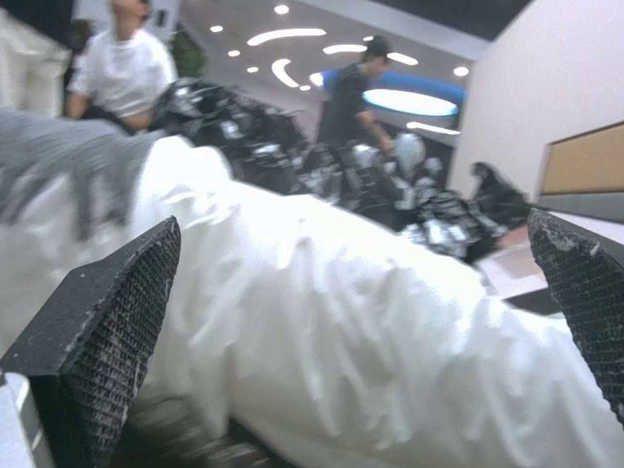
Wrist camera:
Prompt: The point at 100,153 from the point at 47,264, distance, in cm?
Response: 15.4

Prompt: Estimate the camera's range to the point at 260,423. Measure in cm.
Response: 55.6

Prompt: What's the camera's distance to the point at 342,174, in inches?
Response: 50.2

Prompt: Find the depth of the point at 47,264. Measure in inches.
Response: 24.2

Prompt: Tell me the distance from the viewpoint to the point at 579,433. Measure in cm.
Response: 52.3

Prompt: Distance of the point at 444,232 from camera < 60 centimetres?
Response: No.

